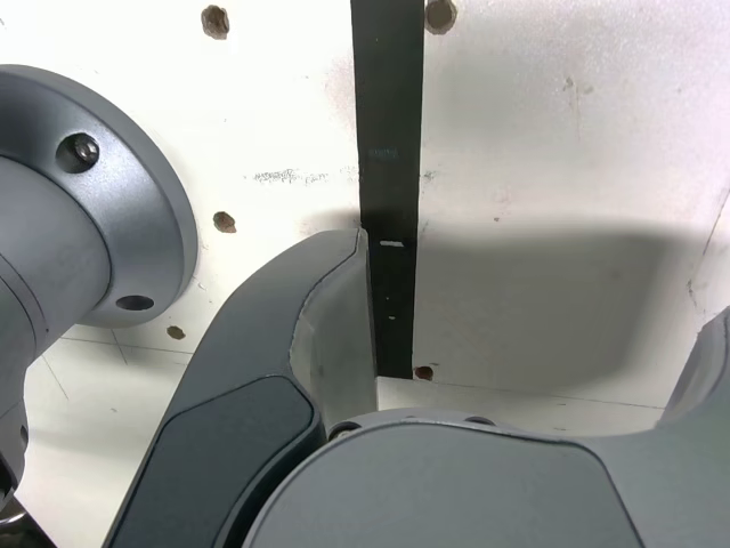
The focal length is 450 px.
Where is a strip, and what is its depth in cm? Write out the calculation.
Location: (388, 171)
Opposite edges: (359, 189), (418, 189)
Span in the image = 418 − 359 = 59 px
Actual span ≈ 1.9 cm
Distance from the camera = focal length × actual span / span in the image = 450 × 1.9 / 59 = 14.5 cm
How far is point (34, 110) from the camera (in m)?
0.137
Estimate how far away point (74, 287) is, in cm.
14.2
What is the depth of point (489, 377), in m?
0.188
